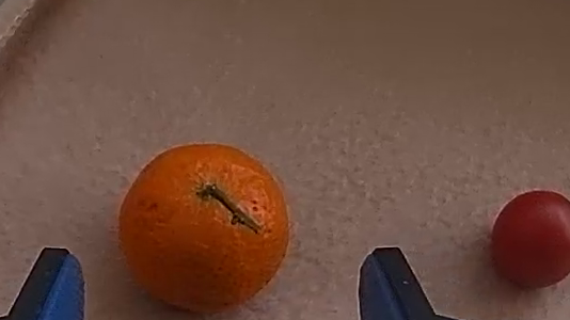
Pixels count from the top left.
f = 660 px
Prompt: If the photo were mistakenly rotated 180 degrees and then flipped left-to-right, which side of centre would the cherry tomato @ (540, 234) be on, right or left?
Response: right

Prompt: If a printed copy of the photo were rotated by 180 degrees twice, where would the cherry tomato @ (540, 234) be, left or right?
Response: right

